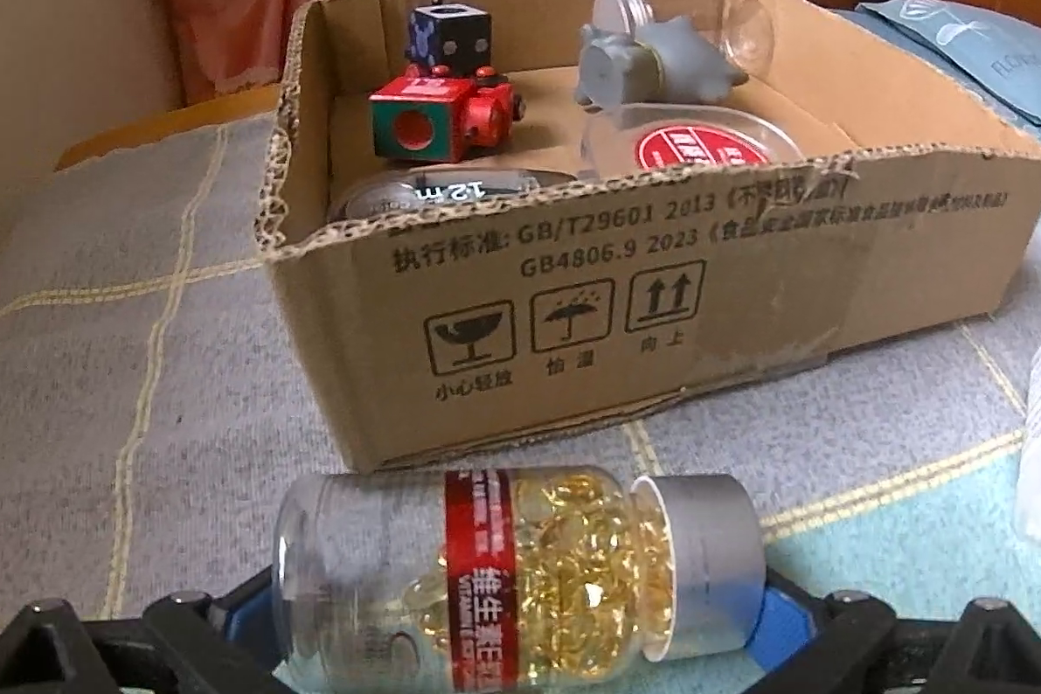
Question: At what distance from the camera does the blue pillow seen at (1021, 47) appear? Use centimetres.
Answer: about 68.3 centimetres

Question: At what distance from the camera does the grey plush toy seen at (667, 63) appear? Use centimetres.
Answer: about 25.8 centimetres

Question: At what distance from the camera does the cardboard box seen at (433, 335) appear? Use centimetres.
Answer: about 14.2 centimetres

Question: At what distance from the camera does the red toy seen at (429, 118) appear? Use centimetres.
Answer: about 23.1 centimetres

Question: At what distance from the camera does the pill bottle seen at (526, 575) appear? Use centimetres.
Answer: about 10.8 centimetres

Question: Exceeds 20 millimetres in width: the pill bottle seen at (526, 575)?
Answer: yep

